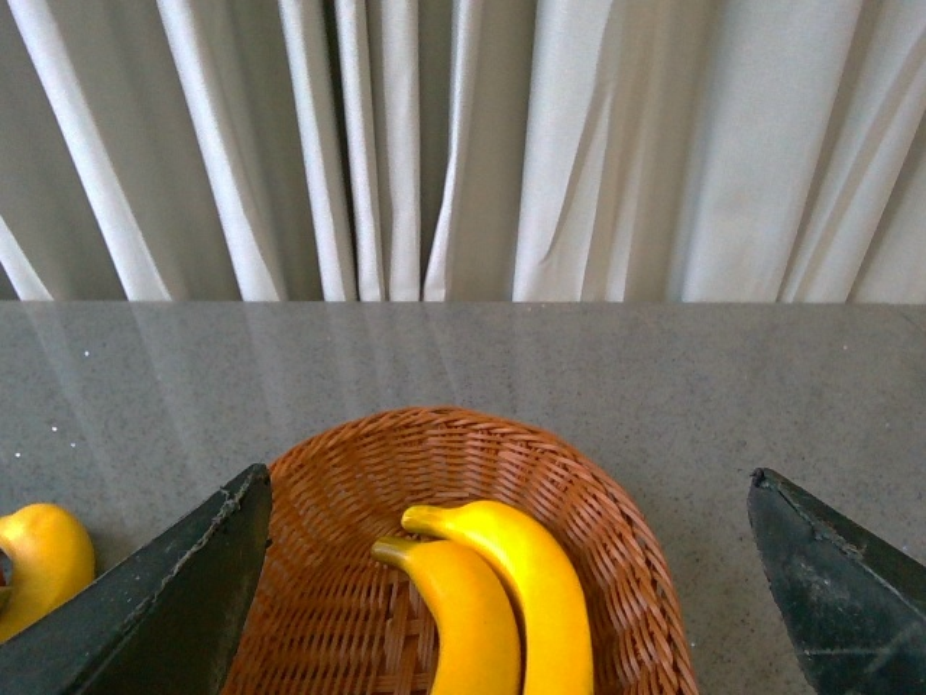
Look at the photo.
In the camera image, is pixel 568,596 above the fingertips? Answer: Nope.
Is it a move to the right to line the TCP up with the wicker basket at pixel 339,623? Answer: Nope.
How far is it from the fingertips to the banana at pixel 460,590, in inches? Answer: About 8.2 inches.
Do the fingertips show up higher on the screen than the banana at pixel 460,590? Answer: Yep.
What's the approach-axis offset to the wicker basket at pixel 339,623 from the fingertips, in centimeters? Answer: About 12.0 centimeters.
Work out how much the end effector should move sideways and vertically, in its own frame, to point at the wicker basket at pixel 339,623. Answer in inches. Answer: 3.0 inches left, 8.4 inches down.
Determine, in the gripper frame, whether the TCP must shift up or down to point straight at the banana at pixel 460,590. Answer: Down.
